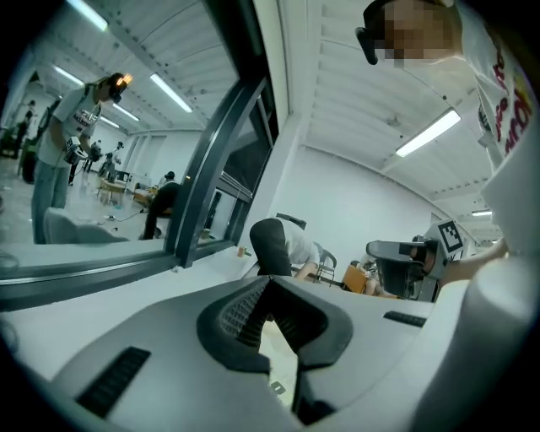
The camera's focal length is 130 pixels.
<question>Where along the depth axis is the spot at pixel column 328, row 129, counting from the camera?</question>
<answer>2.49 m</answer>
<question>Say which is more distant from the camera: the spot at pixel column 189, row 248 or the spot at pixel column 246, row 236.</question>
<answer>the spot at pixel column 246, row 236</answer>
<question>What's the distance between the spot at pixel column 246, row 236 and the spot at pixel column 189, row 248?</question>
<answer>1.04 m</answer>
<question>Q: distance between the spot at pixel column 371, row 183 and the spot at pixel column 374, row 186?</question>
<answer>0.10 m</answer>
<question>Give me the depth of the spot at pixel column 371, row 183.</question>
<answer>2.97 m</answer>
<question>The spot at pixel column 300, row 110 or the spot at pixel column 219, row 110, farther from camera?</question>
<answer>the spot at pixel column 300, row 110</answer>
